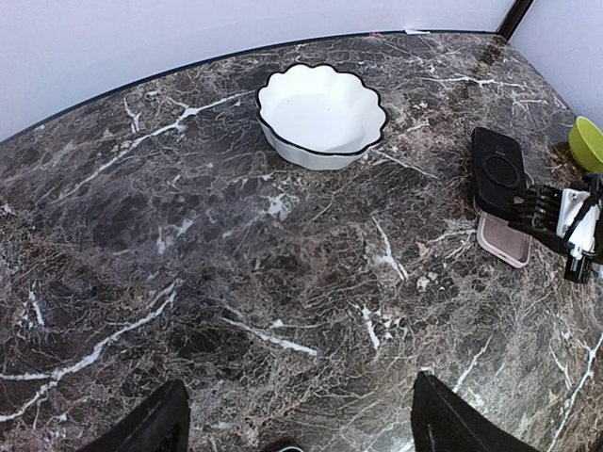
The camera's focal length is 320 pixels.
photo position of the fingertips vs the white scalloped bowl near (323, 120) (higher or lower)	lower
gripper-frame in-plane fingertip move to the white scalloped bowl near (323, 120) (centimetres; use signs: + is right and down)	[3.0, -5.5]
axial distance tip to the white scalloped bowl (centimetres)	31.3
